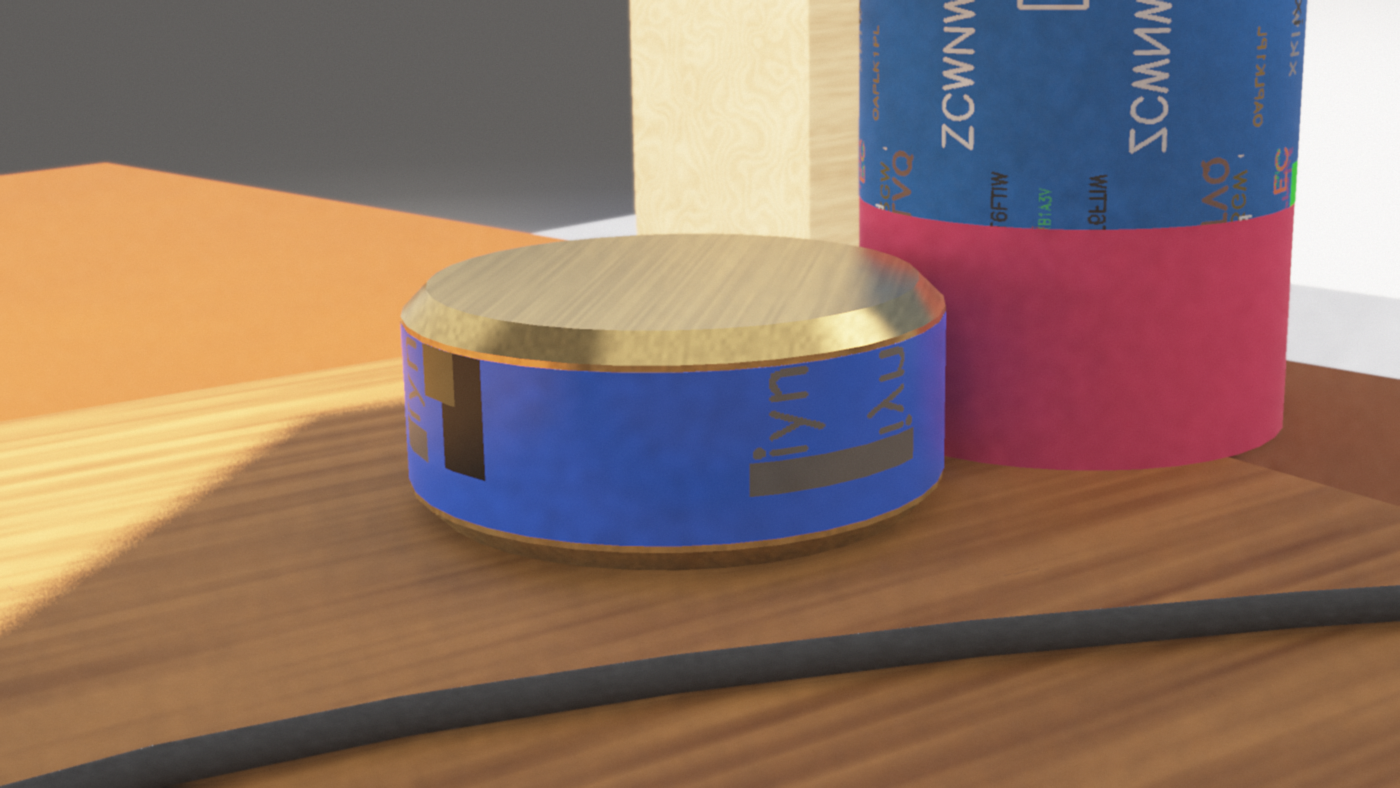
Say the depth of the can at (674,398).
(A) 4.1 in
(B) 2.6 in
(C) 10.6 in
(D) 6.6 in

C

What's the z-distance of pixel (934,582) from the camera?
(A) 10.8 in
(B) 19.3 in

A

Tell me the distance from the camera to pixel (559,675).
(A) 4.0 in
(B) 9.1 in
(C) 2.7 in
(D) 6.1 in

B

Pixel (1262,5) and pixel (638,375): which one is nearer to the camera?
(A) pixel (1262,5)
(B) pixel (638,375)

B

